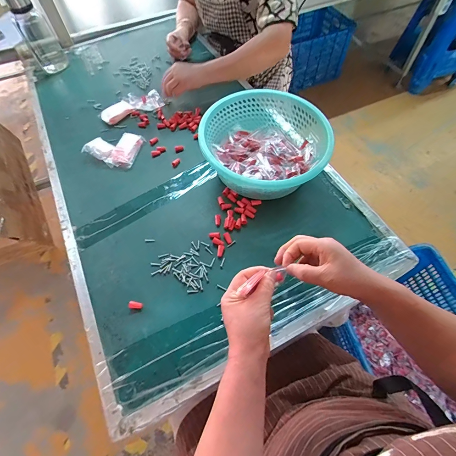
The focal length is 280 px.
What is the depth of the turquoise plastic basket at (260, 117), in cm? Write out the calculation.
Endpoints: (197, 142), (334, 142)
Actual span ≈ 30.4 cm
Span in the image = 334 − 197 = 137 px
Distance from the camera = focal length × actual span / span in the image = 280 × 30.4 / 137 = 62.1 cm
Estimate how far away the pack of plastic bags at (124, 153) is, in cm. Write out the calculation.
Endpoints: (134, 134), (116, 167)
Actual span ≈ 9.4 cm
Span in the image = √((134 − 116)² + (167 − 134)²) = 38 px
Distance from the camera = focal length × actual span / span in the image = 280 × 9.4 / 38 = 69.3 cm
